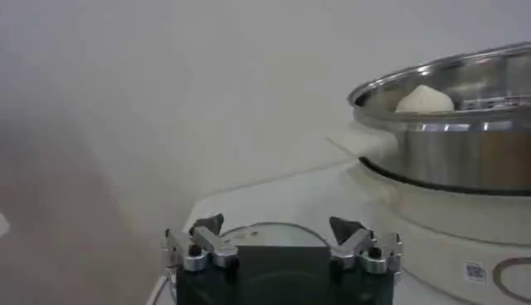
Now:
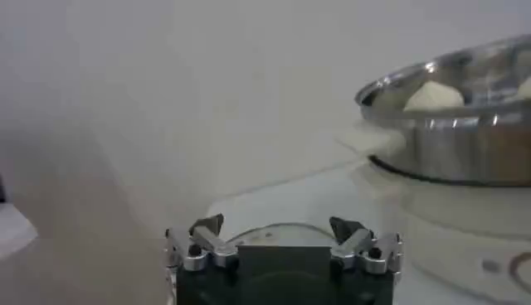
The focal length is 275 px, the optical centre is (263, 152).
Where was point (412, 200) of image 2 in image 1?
[402, 204]
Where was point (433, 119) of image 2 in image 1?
[425, 123]
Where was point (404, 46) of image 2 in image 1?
[397, 49]
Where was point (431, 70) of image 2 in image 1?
[423, 74]
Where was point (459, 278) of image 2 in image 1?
[444, 283]
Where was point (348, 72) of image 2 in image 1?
[341, 73]
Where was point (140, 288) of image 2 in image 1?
[122, 285]
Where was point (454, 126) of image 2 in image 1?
[445, 131]
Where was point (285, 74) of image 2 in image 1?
[278, 72]
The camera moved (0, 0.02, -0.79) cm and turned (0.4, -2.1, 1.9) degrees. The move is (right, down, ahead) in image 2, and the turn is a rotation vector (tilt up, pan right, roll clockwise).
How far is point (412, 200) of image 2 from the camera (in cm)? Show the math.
Same point in image 1: (402, 204)
Lens distortion: small
Without the rotation = (402, 204) rotated by (-0.4, 2.1, -1.9) degrees = (417, 202)
Parallax in x = 417 - 412 = 5 px, too small to triangulate
Depth: about 29.0 cm
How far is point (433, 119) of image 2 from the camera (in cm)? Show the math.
Same point in image 1: (425, 123)
Lens distortion: small
Without the rotation = (425, 123) rotated by (-0.4, 2.1, -1.9) degrees = (438, 119)
Parallax in x = 438 - 433 = 5 px, too small to triangulate
Depth: about 22.9 cm
